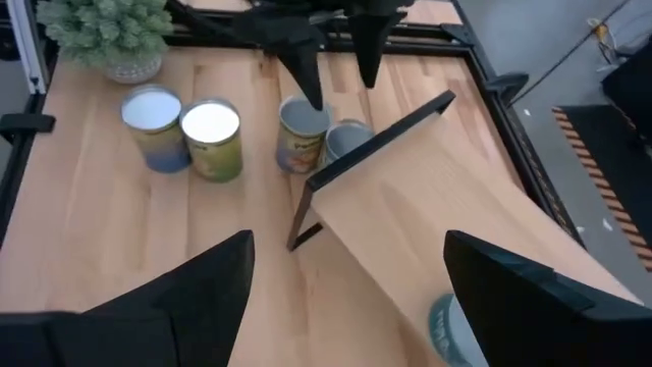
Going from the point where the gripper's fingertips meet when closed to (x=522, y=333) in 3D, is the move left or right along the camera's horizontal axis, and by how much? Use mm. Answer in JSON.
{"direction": "right", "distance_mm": 34}

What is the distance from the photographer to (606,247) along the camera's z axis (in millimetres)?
1569

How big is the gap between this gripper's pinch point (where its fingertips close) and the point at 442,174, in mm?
261

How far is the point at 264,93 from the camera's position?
0.542m

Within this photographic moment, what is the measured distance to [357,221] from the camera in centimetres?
29.9

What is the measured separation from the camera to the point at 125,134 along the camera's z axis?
461mm

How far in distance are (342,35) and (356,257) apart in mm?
496

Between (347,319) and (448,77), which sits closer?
(347,319)

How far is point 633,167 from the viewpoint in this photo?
1.851 m

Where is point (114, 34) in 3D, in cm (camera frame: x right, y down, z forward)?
(-25.7, -18.6, 40.2)

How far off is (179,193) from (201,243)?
7.7cm

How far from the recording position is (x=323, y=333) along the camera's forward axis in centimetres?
38.6

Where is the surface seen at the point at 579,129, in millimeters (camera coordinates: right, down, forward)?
(1510, -326, 1928)

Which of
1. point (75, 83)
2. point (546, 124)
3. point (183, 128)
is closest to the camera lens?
point (183, 128)

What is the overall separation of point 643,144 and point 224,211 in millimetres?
2565

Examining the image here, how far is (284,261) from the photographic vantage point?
1.374ft

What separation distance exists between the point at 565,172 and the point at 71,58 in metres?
2.099

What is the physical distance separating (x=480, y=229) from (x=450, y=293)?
2.96 inches

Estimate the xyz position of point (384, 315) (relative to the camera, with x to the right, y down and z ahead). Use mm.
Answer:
(76, 162, 408)

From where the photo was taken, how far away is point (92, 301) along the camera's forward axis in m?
0.359

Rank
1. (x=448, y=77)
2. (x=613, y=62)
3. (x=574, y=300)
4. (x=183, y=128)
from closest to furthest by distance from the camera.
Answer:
(x=574, y=300) → (x=183, y=128) → (x=448, y=77) → (x=613, y=62)

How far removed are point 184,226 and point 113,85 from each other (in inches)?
10.30

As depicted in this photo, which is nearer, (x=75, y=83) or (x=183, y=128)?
(x=183, y=128)

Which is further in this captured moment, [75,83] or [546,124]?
[546,124]

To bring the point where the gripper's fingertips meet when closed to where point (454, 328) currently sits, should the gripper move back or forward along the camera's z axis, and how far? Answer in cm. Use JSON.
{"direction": "forward", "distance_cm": 13.4}

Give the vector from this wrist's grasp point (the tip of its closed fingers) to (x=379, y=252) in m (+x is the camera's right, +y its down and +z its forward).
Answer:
(0.038, 0.040, 0.180)

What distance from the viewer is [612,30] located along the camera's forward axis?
249.5 cm
